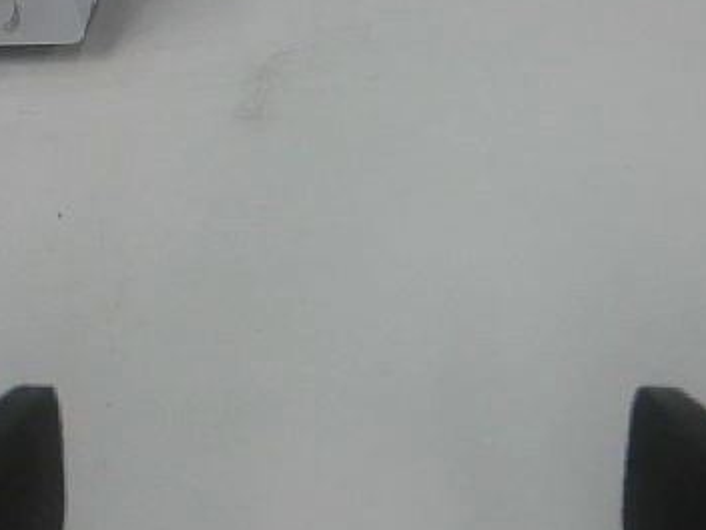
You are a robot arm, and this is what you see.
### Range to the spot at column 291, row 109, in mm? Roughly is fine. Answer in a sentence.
I'd say 500 millimeters.

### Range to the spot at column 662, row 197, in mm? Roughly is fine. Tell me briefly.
459 millimeters, roughly.

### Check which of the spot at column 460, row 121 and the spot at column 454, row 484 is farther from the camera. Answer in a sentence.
The spot at column 460, row 121 sits farther back.

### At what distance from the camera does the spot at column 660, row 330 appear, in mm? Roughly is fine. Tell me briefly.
Maybe 414 millimeters.

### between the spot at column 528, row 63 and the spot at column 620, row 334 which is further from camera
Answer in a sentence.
The spot at column 528, row 63 is the farther one.

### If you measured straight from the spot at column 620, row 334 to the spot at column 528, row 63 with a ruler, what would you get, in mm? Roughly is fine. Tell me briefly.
Best guess: 172 millimeters.

